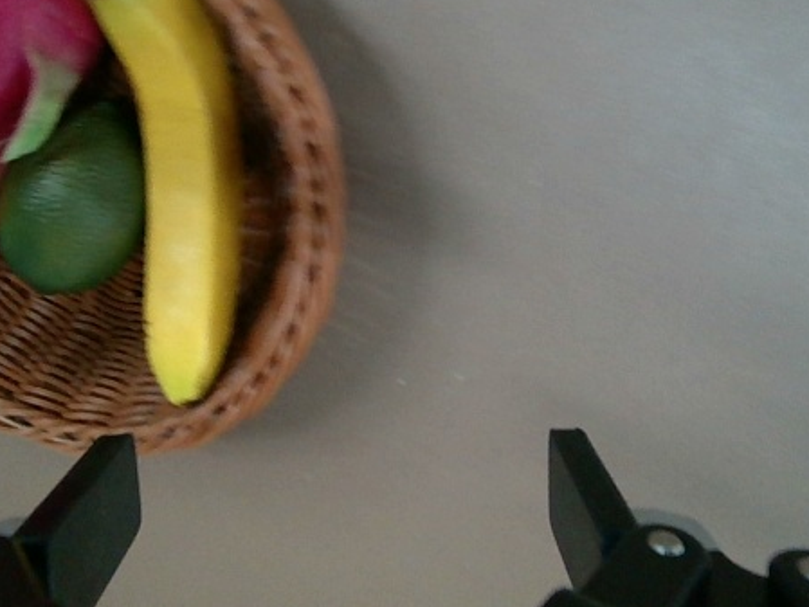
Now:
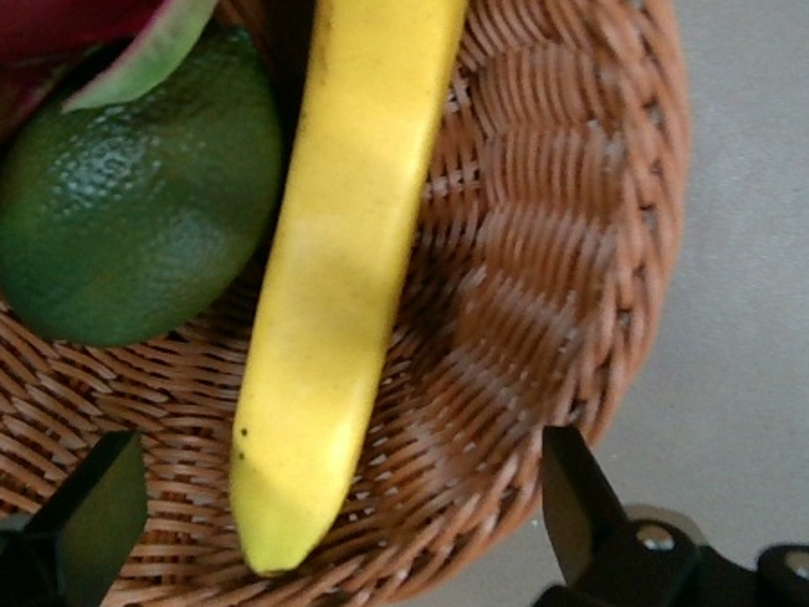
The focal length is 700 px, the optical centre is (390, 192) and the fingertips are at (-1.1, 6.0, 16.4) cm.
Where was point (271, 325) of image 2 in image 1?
[151, 261]
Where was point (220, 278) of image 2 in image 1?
[120, 239]
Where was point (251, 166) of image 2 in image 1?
[115, 172]
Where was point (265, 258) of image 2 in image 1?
[144, 225]
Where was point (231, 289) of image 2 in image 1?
[135, 248]
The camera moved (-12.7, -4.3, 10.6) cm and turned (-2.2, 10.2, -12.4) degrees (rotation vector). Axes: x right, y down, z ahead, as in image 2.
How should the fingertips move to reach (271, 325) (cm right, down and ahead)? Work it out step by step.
Same point in image 1: (151, 261)
Lens distortion: small
With the camera's turn undone = (151, 261) rotated by (2.2, -10.2, 12.4) degrees = (-5, 167)
Shift in x = -5 - 271 = -276 px
Pixels from centre = -5 - 390 = -395 px
Depth = (focal length × move right - pixels from centre × move ahead) / shift = (700 × (-12.7) - (-395) × 10.6) / (-276) = (-8890 - (-4187)) / (-276) = -4703 / (-276) = 17.0 cm
Right of the camera = (x - centre x) × depth / focal length = (271 - 390) × 17.0 / 700 = -2.9 cm
Down from the camera = (y - centre y) × depth / focal length = (325 - 192) × 17.0 / 700 = 3.2 cm
From the fingertips = (right, down, depth) - fingertips = (-2.9, 3.2, 17.0) - (-1.1, 6.0, 16.4) = (-1.8, -2.8, 0.6) cm
If I closed now, would that point be between the fingertips? no
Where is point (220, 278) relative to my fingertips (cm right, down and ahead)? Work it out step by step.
Same point in image 1: (120, 239)
Lens distortion: small
With the camera's turn undone = (120, 239) rotated by (2.2, -10.2, 12.4) degrees = (-36, 137)
Shift in x = -36 - 220 = -256 px
Pixels from centre = -36 - 390 = -426 px
Depth = (focal length × move right - pixels from centre × move ahead) / shift = (700 × (-12.7) - (-426) × 10.6) / (-256) = (-8890 - (-4515.6)) / (-256) = -4374.4 / (-256) = 17.1 cm
Right of the camera = (x - centre x) × depth / focal length = (220 - 390) × 17.1 / 700 = -4.2 cm
Down from the camera = (y - centre y) × depth / focal length = (278 - 192) × 17.1 / 700 = 2.1 cm
From the fingertips = (right, down, depth) - fingertips = (-4.2, 2.1, 17.1) - (-1.1, 6.0, 16.4) = (-3.1, -3.9, 0.7) cm
If I closed now, would that point be between the fingertips? no
